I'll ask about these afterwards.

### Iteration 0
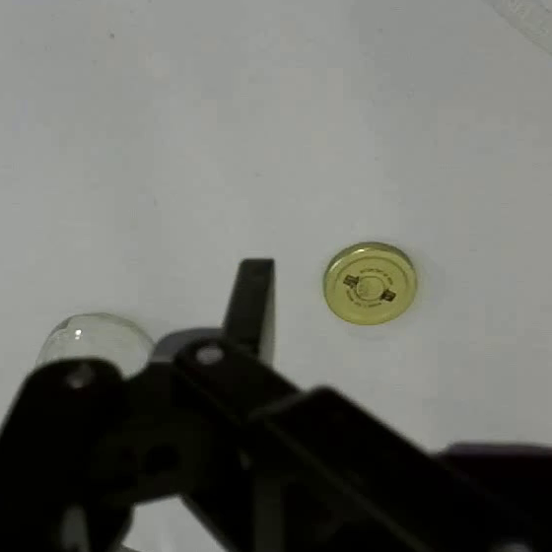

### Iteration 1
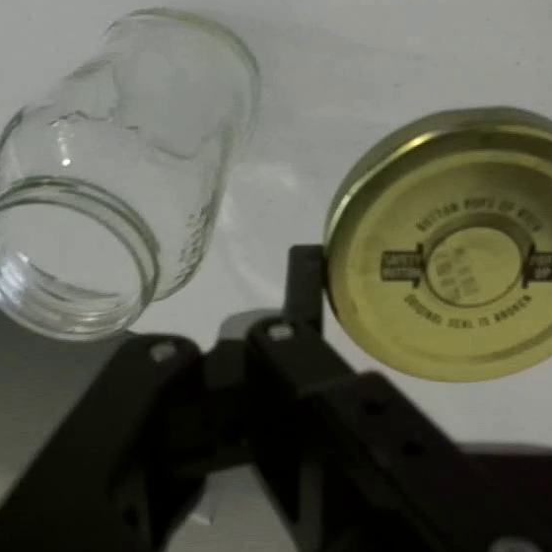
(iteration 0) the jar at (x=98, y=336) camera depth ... 0.515 m.
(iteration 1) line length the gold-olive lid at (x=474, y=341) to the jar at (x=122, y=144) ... 0.144 m.
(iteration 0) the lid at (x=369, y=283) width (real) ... 0.068 m.
